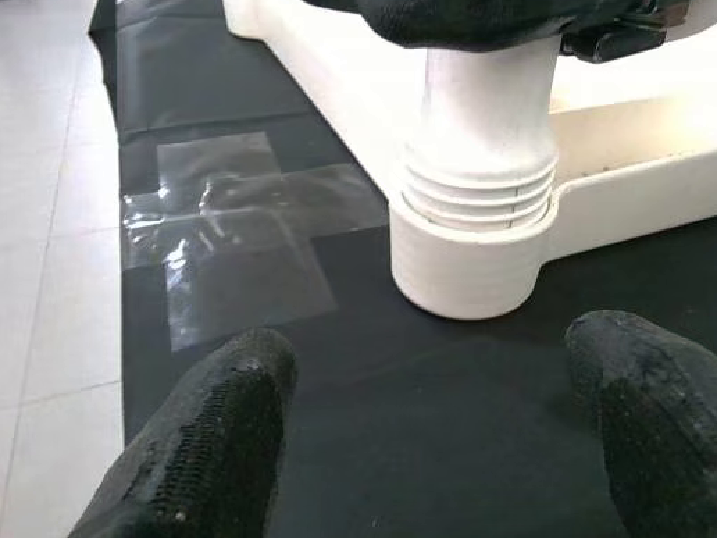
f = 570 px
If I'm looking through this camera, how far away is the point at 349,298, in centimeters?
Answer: 22.7 centimeters
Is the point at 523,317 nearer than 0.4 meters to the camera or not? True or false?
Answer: True
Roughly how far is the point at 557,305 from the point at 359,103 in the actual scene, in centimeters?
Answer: 14.0 centimeters
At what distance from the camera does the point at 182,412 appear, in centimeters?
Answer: 7.3 centimeters
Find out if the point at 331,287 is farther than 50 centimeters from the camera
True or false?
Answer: False
